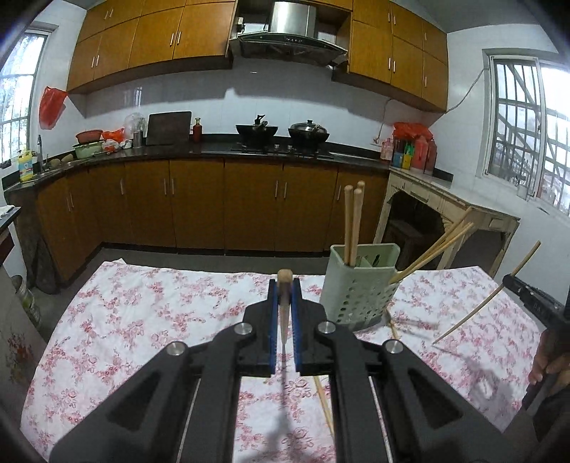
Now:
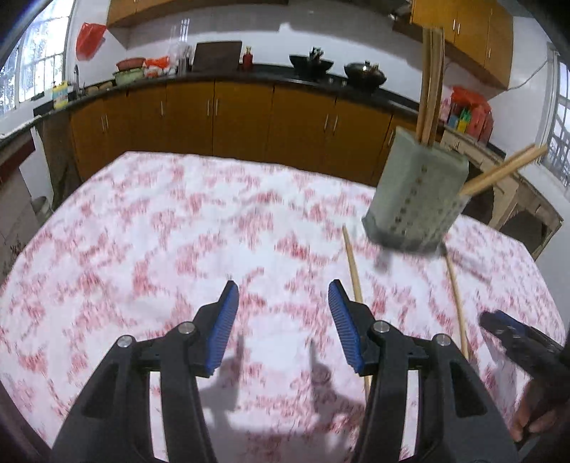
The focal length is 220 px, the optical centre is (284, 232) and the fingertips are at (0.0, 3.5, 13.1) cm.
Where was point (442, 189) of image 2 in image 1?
[372, 288]
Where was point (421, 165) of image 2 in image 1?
[352, 279]
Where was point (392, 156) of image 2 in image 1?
[328, 271]
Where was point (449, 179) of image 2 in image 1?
[377, 281]
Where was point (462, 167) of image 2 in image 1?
[386, 270]
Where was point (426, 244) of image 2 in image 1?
[369, 321]
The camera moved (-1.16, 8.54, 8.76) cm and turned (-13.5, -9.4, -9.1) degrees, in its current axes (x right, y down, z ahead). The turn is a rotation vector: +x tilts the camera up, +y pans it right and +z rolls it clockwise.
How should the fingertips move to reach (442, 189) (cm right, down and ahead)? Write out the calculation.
Match in image 1: (372, 288)
Lens distortion: too large to triangulate
Depth ~ 20.1 cm
Right of the camera ~ 18.3 cm
Down from the camera ~ -5.0 cm
From the fingertips = (right, down, depth) - fingertips = (18.3, -5.0, 20.1) - (0.0, 3.5, 13.1) = (18.3, -8.5, 7.0) cm
Would closing now pinch that exact spot? no
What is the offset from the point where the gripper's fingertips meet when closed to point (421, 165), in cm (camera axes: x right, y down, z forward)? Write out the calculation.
Match in image 1: (352, 279)
Lens distortion: too large to triangulate
Depth ~ 19.0 cm
Right of the camera ~ 14.5 cm
Down from the camera ~ -7.0 cm
From the fingertips = (right, down, depth) - fingertips = (14.5, -7.0, 19.0) - (0.0, 3.5, 13.1) = (14.5, -10.5, 5.9) cm
Would closing now pinch that exact spot? no
